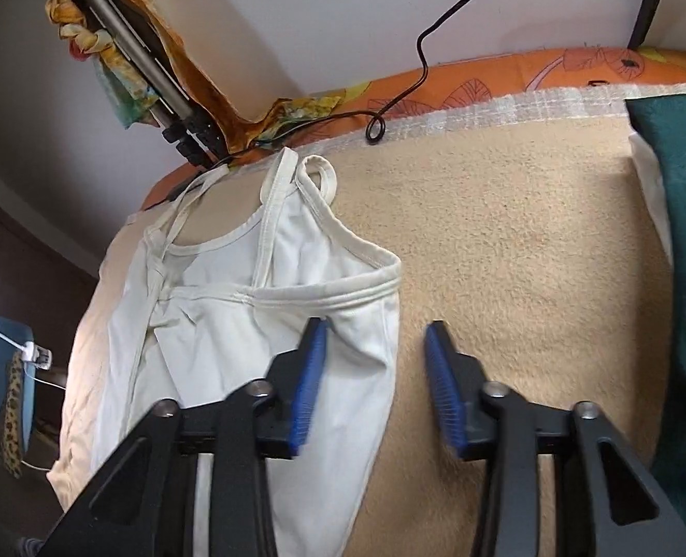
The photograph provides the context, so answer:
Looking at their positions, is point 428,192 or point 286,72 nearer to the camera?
point 428,192

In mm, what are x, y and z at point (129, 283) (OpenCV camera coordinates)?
(-239, 12, 296)

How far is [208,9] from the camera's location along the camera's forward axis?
0.209m

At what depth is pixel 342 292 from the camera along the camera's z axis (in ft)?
0.479

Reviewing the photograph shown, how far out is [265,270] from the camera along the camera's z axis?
0.625 ft

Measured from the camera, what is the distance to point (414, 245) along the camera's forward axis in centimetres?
15.9

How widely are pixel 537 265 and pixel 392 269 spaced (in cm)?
6.8

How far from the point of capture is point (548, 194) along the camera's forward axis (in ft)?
0.423

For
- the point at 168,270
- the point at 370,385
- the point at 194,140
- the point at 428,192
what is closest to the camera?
the point at 370,385

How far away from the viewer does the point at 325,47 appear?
0.247 metres

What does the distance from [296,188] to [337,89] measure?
0.166 meters

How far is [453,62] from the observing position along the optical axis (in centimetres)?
22.2

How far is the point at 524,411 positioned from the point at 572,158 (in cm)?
13.9

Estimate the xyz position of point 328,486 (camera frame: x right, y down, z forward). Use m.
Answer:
(-0.008, 0.092, 0.117)

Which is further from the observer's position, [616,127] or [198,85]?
[198,85]

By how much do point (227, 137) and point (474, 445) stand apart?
1.187 feet

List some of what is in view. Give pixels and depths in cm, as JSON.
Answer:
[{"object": "folded tripod", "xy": [151, 75], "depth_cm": 23.7}]

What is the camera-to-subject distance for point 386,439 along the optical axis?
0.409 ft
